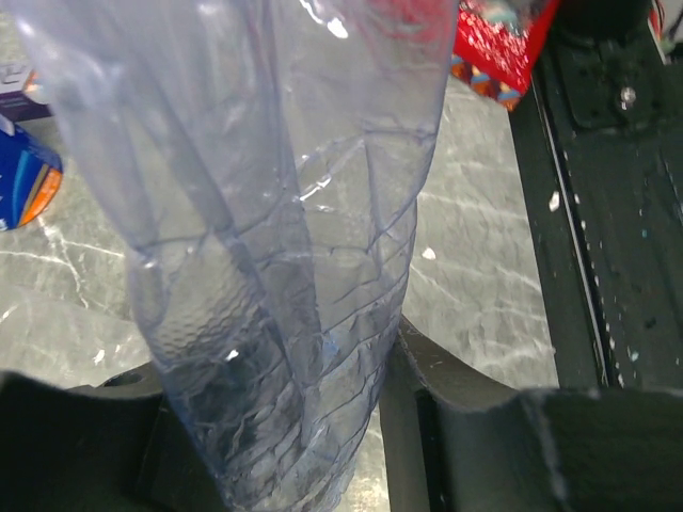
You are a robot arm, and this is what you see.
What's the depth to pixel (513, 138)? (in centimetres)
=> About 33.1 centimetres from the camera.
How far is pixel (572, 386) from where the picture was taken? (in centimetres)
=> Looks like 25.9 centimetres.
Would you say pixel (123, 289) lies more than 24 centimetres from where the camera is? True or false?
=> True.
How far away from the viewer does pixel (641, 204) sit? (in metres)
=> That's 0.285 metres.
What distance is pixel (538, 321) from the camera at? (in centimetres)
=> Estimated at 27.5 centimetres.
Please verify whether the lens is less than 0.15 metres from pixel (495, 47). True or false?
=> False.
